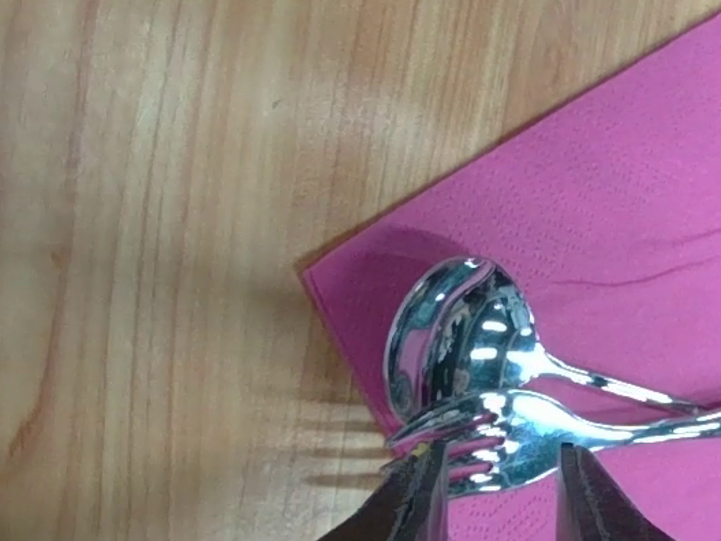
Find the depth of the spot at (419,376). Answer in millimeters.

About 164 mm from the camera.

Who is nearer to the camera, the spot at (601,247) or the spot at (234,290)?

The spot at (234,290) is nearer.

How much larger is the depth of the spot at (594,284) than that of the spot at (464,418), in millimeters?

Roughly 36 mm farther from the camera.

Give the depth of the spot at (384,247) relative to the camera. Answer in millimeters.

177 mm or so.

